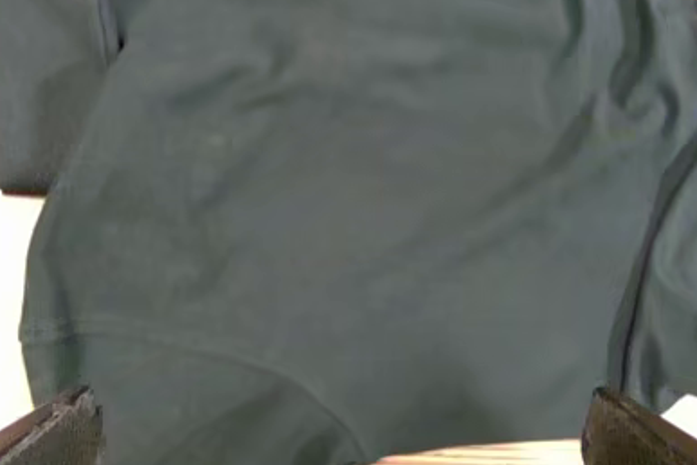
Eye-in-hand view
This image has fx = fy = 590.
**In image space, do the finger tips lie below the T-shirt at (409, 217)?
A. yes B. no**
A

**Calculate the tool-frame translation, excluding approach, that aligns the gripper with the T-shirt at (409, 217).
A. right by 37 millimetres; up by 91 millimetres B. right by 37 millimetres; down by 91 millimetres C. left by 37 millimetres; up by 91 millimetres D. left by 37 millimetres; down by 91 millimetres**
B

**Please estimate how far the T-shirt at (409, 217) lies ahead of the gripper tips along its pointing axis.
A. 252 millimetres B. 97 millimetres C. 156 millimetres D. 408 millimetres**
A

